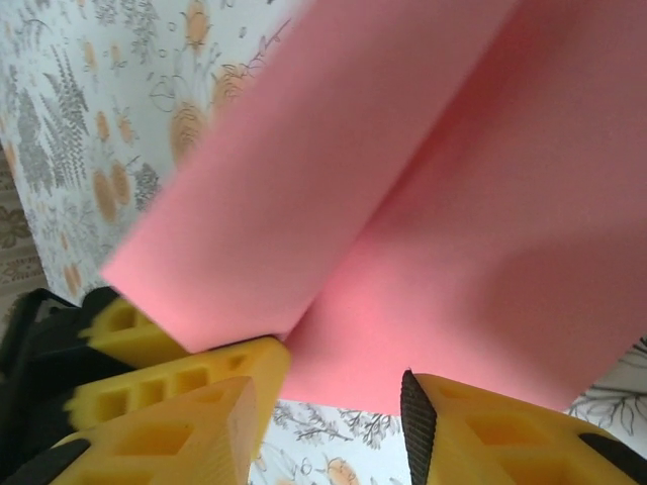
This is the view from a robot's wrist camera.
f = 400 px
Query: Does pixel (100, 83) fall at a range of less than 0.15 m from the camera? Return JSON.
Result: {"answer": false}
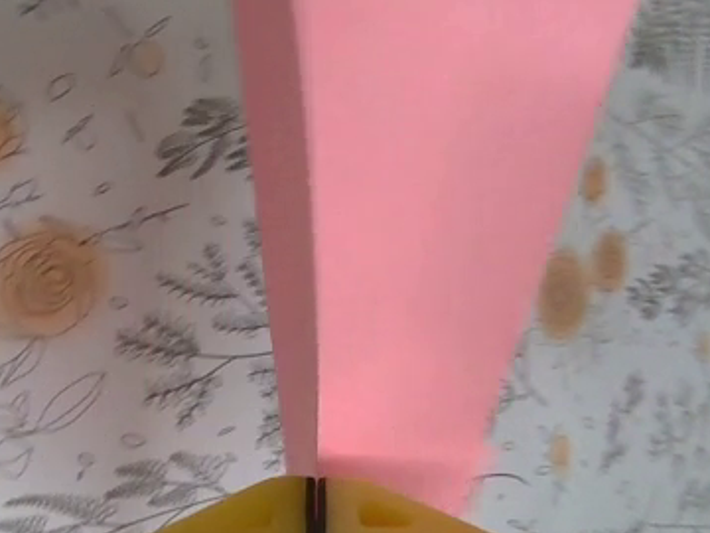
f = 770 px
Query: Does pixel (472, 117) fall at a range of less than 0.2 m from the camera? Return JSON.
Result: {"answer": true}
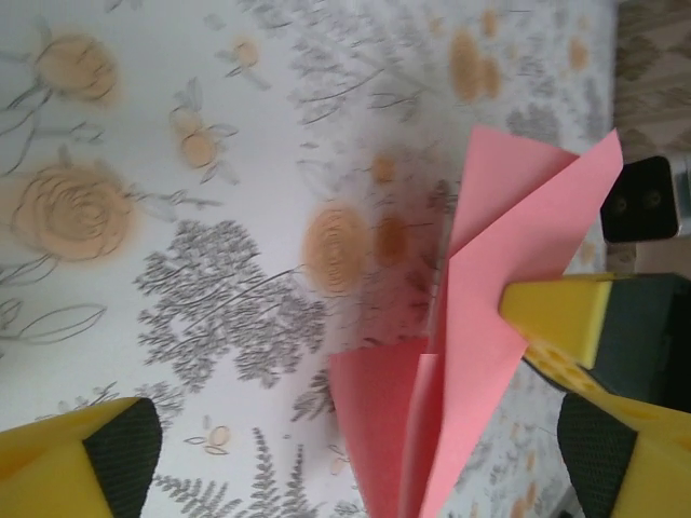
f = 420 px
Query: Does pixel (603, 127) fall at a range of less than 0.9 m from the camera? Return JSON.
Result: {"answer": true}
